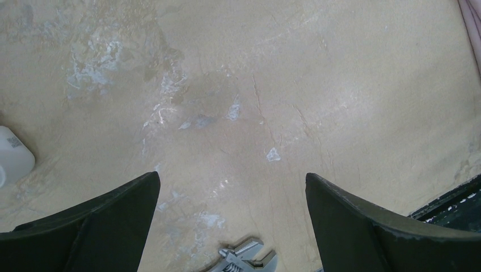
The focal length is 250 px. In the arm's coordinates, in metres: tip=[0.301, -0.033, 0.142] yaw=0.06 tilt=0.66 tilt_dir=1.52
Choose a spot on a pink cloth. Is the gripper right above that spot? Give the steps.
Pink cloth: pixel (468, 12)
Spot straight below the gripper: (226, 136)
Error right in the picture: about 0.275 m
Error up in the picture: about 0.142 m
Picture right, in the arm's axes = (cos(yaw), sin(yaw)) = (cos(0.06), sin(0.06)) = (0.998, 0.060)
Picture up, in the arm's axes = (-sin(yaw), cos(yaw)) = (-0.060, 0.998)
Move = error right * picture right + error up * picture up = 0.275 * (0.998, 0.060) + 0.142 * (-0.060, 0.998) = (0.266, 0.158) m
Target = tip + move = (0.301, -0.033) + (0.266, 0.158) = (0.567, 0.125) m
Distance to move = sqrt(0.266^2 + 0.158^2) = 0.309 m
Lined up (within 0.02 m)? 0.309 >= 0.02, so no
